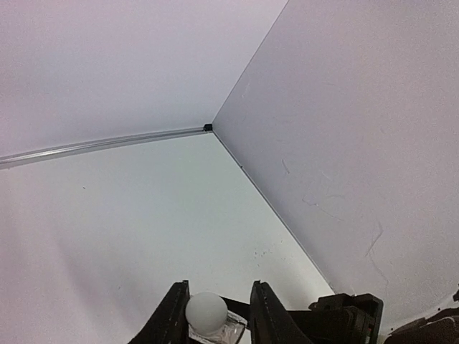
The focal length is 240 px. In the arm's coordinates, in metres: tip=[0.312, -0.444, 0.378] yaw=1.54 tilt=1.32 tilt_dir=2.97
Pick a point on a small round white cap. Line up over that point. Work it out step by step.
Small round white cap: pixel (206, 312)
Where the gripper would land: (116, 341)
Error right in the image ≈ -0.010 m (measured in the arm's xy plane; from this camera angle, the point appears right of the landing spot)
Error up in the image ≈ -0.012 m (measured in the arm's xy plane; from this camera angle, the point appears above the landing spot)
Image right, in the arm's axes = (cos(yaw), sin(yaw)) = (cos(1.54), sin(1.54)) = (0.031, 1.000)
Image up, in the arm's axes = (-sin(yaw), cos(yaw)) = (-1.000, 0.031)
Move = error right * image right + error up * image up = -0.010 * (0.031, 1.000) + (-0.012) * (-1.000, 0.031) = (0.012, -0.010) m
New position = tip + move = (0.312, -0.444) + (0.012, -0.010) = (0.324, -0.454) m
Distance to move = sqrt(0.012^2 + (-0.010)^2) = 0.016 m
Already lined up (within 0.02 m)? 0.016 < 0.02, so yes
